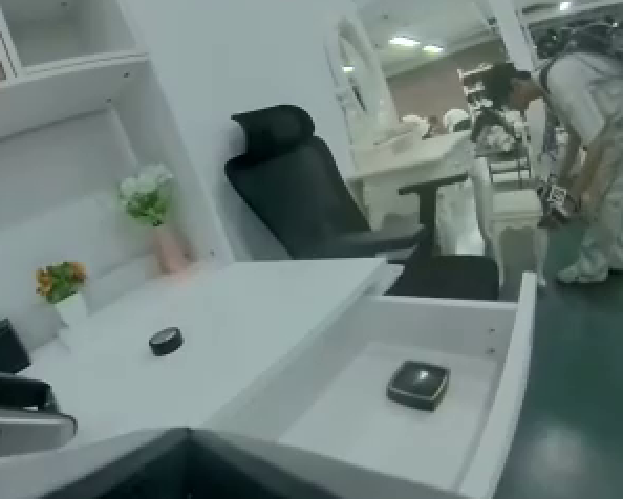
[request] In this picture, how far from the camera is the surface at (x=326, y=395)? A rough figure will do.
[reply] In this image, the depth of the surface at (x=326, y=395) is roughly 0.43m.
[request] Would you say the surface at (x=351, y=152) or the surface at (x=401, y=47) is farther from the camera?
[reply] Comparing the surface at (x=401, y=47) and the surface at (x=351, y=152), the more distant object is the surface at (x=401, y=47).
[request] How far away from the viewer does the surface at (x=137, y=89) sit? A rough figure will do.
[reply] Measured from the camera, the surface at (x=137, y=89) is 0.64m away.
[request] what is distance of the surface at (x=120, y=462) to the camera
A rough figure will do.
[reply] As far as I can tell, the surface at (x=120, y=462) is 0.06m from the camera.
[request] In three-dimensional space, how far apart are the surface at (x=351, y=152) and the surface at (x=292, y=439)? A rough figure will do.
[reply] The estimated distance from the surface at (x=292, y=439) to the surface at (x=351, y=152) is 1.58m.
[request] How far is the surface at (x=120, y=462) from the surface at (x=401, y=47)? A rough figure will do.
[reply] Measured in 3D, the distance from the surface at (x=120, y=462) to the surface at (x=401, y=47) is 5.31m.
[request] What's the camera depth reading for the surface at (x=292, y=439)? A rough figure will do.
[reply] The distance from the camera to the surface at (x=292, y=439) is 0.36m.
